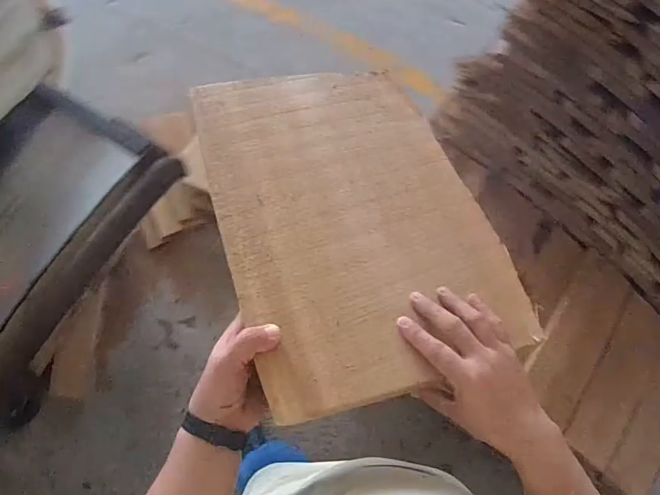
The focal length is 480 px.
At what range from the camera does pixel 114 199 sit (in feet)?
2.699

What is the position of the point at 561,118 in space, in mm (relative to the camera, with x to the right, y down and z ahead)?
(534, -310, 983)

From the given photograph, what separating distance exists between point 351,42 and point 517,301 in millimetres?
1651

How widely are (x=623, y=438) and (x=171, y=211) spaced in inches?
64.28

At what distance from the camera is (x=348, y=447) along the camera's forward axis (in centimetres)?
150.0

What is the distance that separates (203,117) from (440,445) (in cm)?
128.8

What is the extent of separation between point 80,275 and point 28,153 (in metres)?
0.332

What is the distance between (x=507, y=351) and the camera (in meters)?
0.437

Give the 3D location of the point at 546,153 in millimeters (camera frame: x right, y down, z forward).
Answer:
(538, -243, 1085)

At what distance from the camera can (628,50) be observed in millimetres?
771

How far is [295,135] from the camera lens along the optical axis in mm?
592

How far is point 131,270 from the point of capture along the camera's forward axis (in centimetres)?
160.3

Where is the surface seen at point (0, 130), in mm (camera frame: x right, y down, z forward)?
(-737, -287, 864)

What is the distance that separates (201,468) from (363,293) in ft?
0.764

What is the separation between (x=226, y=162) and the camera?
549 millimetres

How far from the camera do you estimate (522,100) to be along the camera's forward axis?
1.017 meters

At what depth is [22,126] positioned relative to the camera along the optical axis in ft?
2.878
